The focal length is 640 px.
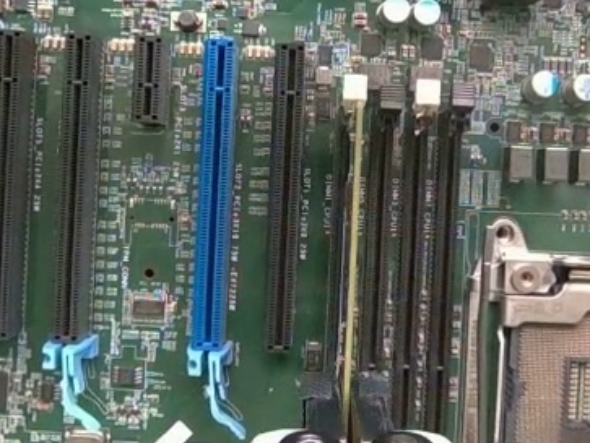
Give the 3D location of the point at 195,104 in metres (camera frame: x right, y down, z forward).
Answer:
(-0.030, -0.036, 0.193)

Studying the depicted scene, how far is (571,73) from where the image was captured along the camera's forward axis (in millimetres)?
192

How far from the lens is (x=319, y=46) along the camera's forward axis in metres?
0.19

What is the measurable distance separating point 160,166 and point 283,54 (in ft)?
0.17

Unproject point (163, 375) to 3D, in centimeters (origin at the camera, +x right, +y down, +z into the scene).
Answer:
(-4.0, 4.6, 19.7)

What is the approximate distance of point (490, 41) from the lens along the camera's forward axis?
191mm

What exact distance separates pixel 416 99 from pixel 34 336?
0.437ft

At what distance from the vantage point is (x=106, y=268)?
0.643 ft

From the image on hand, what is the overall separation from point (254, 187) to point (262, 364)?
0.176 ft

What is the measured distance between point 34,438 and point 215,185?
0.10 metres

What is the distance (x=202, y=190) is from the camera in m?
0.18

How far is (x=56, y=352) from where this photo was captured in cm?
18.3

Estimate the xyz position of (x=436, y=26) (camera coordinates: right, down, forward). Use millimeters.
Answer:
(43, -59, 191)

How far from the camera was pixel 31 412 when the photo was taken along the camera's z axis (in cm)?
19.8

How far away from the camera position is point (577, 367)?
7.65 inches

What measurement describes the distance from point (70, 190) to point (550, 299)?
0.14 m

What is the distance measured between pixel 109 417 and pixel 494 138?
0.14 metres

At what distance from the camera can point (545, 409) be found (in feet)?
0.64
